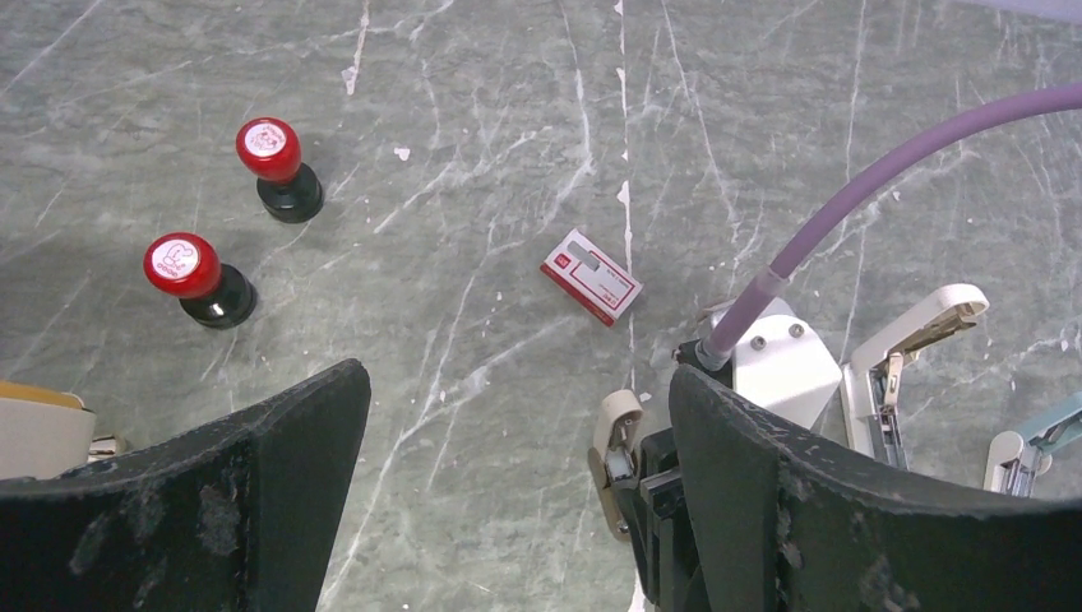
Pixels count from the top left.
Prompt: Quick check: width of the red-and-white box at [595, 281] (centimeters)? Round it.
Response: 4 cm

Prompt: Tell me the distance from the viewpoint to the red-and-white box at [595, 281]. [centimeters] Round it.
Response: 40 cm

